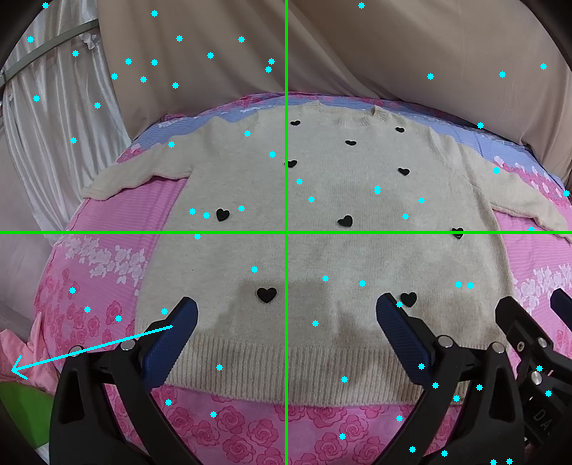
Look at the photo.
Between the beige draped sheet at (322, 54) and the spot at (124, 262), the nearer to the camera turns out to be the spot at (124, 262).
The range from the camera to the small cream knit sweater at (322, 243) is 0.246 m.
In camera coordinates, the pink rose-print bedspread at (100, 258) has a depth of 0.280 m.
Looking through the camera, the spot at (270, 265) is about 0.237 m away.
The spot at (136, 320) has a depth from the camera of 0.202 m.
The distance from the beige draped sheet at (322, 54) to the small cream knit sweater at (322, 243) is 0.483 m.
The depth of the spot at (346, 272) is 0.223 m.
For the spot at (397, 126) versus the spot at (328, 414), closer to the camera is the spot at (328, 414).
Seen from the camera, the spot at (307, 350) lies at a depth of 0.182 m.
